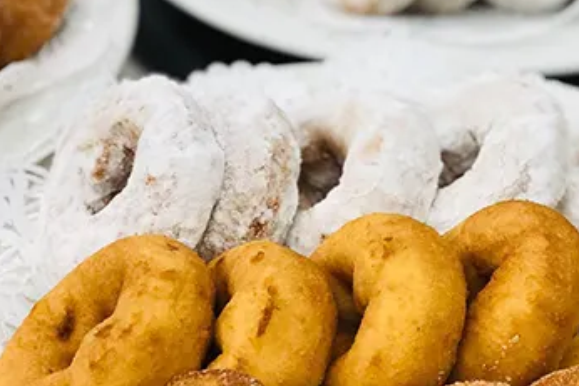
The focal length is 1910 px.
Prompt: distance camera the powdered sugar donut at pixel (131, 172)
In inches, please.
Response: 26.6 in

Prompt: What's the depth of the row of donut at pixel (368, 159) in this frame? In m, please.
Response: 0.668 m

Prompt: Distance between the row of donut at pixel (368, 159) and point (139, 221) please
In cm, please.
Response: 8.3 cm

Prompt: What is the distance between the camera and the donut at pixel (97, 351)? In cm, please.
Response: 58.3 cm

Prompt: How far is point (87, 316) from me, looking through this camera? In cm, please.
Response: 61.2 cm

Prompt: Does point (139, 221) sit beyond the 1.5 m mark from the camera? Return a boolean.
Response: false

